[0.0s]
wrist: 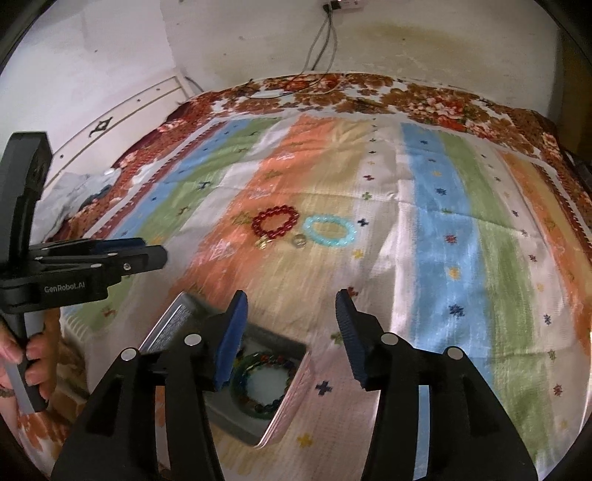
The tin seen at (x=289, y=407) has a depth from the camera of 5 in.
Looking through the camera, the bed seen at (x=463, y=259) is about 10 in away.
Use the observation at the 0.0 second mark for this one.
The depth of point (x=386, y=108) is 25 in.
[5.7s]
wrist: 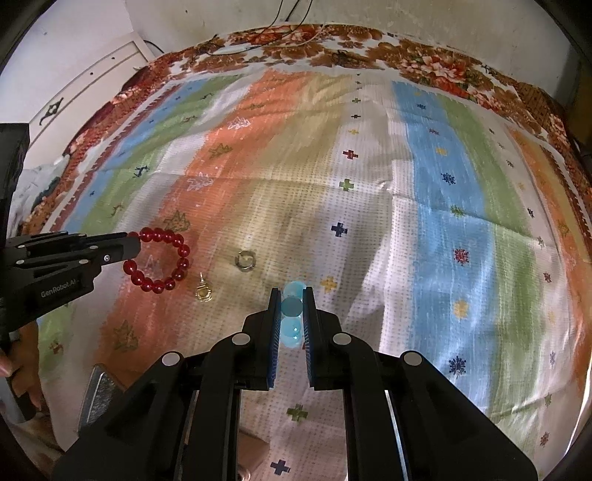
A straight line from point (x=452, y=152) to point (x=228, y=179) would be 13 in long.
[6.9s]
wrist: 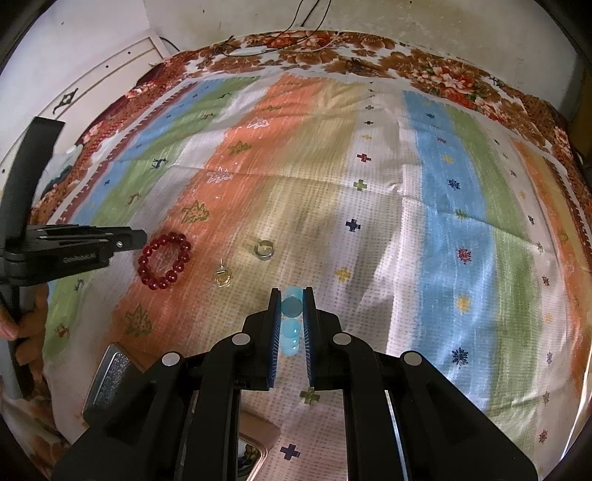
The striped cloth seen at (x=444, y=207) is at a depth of 10 in.
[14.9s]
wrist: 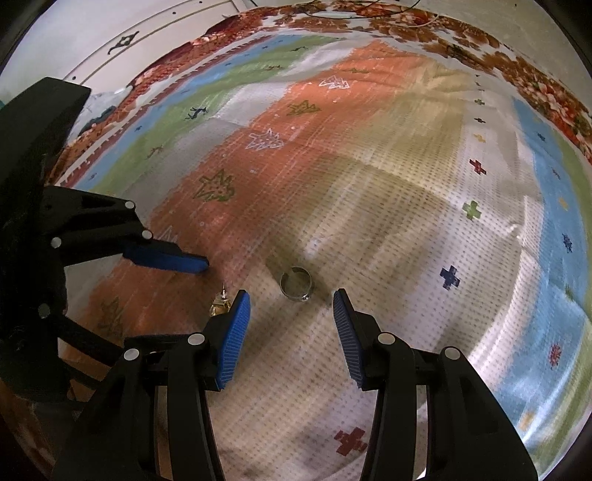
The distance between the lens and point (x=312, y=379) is 4 in.
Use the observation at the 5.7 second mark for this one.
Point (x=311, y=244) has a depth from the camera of 9 in.
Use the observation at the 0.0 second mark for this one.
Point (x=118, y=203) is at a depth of 20 in.
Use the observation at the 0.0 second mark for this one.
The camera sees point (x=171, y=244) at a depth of 14 in.
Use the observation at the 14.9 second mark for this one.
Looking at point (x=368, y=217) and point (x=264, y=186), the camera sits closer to point (x=368, y=217).
